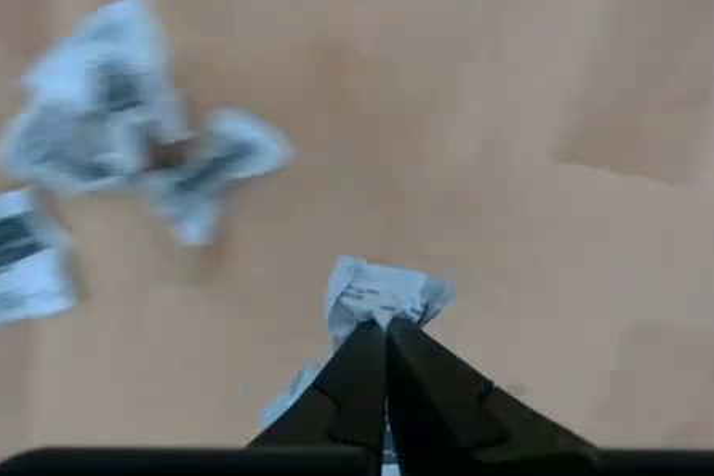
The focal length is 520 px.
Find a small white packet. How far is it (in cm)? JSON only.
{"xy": [20, 287], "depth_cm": 20.7}
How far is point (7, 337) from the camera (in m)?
0.21
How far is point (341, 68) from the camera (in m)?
0.18
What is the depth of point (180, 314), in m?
0.21
